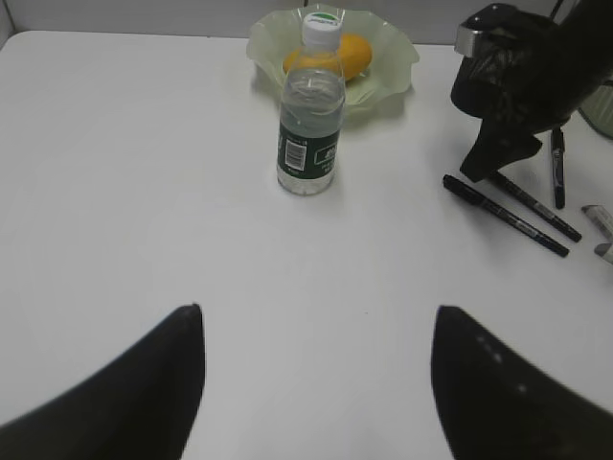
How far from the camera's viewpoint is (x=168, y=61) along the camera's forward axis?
0.624 metres

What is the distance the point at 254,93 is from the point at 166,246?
0.253 m

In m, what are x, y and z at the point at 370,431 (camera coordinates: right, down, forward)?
(0.045, 0.154, 0.334)

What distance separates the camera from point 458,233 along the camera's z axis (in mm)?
466

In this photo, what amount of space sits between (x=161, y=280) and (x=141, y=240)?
0.049 meters

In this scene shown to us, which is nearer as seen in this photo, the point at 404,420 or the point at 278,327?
the point at 404,420

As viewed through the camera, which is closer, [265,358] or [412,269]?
[265,358]

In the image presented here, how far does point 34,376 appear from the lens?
0.340 m

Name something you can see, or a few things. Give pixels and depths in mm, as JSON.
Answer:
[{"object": "plate", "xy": [387, 62], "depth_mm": 616}, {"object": "bottle", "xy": [310, 126], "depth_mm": 416}]

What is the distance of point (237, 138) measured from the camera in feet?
1.748

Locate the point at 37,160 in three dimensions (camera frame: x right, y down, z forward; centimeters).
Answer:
(-27.3, -5.4, 48.3)

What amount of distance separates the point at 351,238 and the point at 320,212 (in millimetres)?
43

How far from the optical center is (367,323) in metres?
0.391

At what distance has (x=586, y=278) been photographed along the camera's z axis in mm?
442

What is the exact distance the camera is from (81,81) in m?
0.578

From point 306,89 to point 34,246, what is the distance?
0.892 ft

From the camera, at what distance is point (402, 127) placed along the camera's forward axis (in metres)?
0.572

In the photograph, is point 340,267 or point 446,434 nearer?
point 446,434
